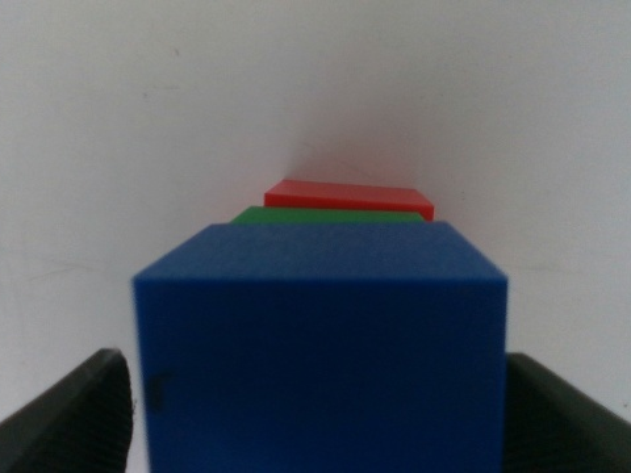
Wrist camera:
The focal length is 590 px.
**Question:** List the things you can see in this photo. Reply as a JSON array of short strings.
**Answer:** ["blue block", "green block", "red block", "pale surface", "dark gripper fingers"]

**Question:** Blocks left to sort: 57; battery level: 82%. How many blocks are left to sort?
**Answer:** There are 57 blocks left to sort.

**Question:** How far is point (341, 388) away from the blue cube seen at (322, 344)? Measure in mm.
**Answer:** 8 mm.

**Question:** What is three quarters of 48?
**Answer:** It is 36.

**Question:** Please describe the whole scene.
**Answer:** A blue block fills the lower middle of the view, with dark gripper fingers on either side of it. The edges of a green block and a red block show just past it, and behind them is a plain, pale surface with a few small marks.

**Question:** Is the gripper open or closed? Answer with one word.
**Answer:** Open

